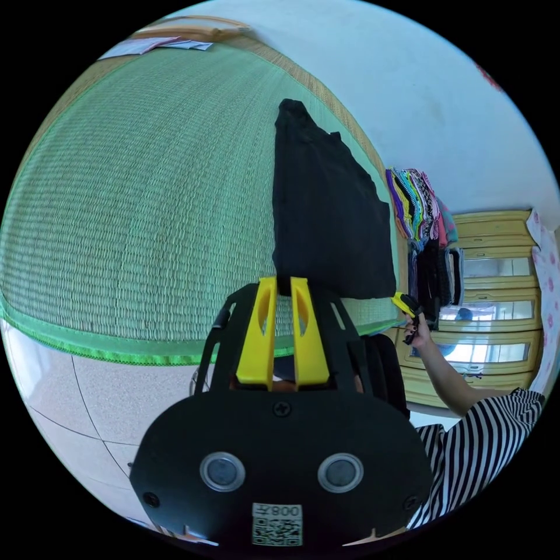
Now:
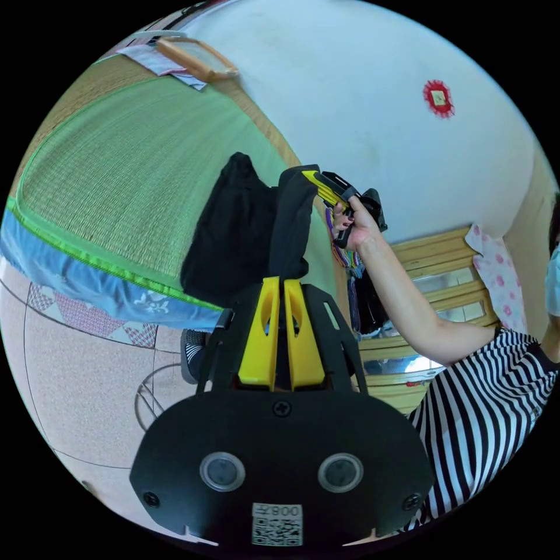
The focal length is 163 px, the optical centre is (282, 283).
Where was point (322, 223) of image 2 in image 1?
[383, 188]
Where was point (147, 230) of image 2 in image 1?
[166, 283]
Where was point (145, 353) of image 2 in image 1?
hidden
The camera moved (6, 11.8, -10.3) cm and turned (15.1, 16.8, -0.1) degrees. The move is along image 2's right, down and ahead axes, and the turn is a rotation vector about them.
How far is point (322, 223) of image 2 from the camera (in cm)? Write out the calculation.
In image 1: (383, 188)
Lens distortion: too large to triangulate
Depth by eye: about 115.5 cm
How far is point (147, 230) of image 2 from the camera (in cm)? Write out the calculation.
In image 1: (166, 283)
Lens distortion: too large to triangulate
Depth by eye: about 20.3 cm
